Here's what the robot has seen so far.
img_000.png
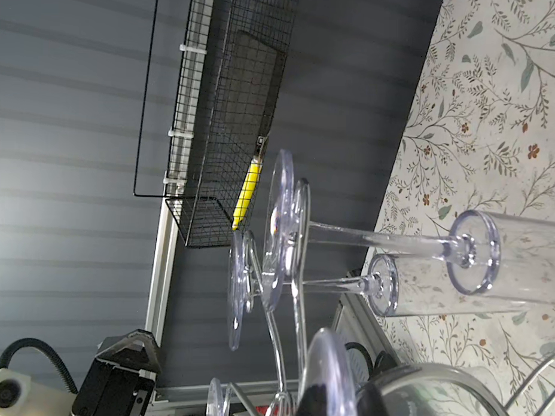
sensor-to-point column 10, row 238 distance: 71 centimetres
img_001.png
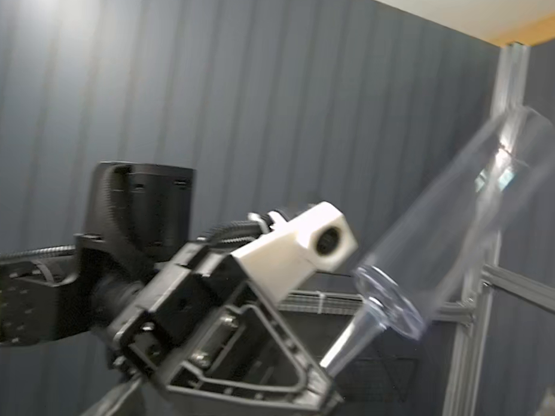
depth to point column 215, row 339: 22 centimetres
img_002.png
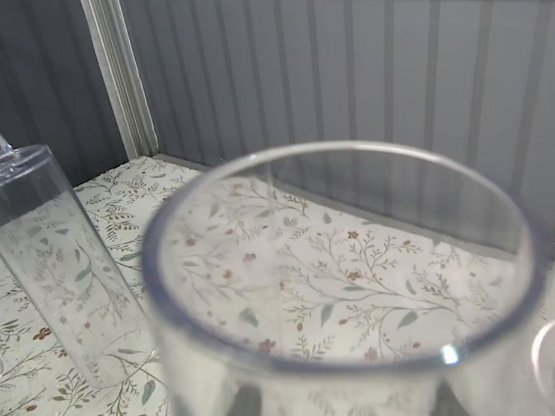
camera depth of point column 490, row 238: 7 centimetres
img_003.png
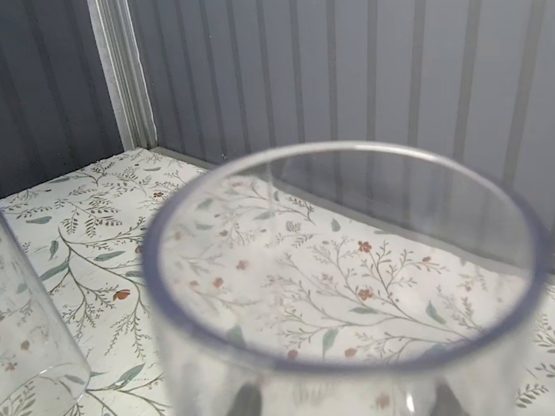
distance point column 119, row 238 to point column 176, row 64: 31 centimetres
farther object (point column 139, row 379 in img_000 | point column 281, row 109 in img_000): point column 281, row 109 in img_000
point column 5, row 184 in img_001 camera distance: 68 centimetres
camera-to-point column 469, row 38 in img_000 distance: 54 centimetres
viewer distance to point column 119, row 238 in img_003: 53 centimetres
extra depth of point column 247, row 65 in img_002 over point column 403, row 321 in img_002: 53 centimetres
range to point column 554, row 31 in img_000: 40 centimetres
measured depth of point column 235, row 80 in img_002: 67 centimetres
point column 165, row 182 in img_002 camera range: 74 centimetres
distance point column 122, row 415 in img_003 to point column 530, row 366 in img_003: 31 centimetres
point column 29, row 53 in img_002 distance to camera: 72 centimetres
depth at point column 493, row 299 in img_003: 6 centimetres
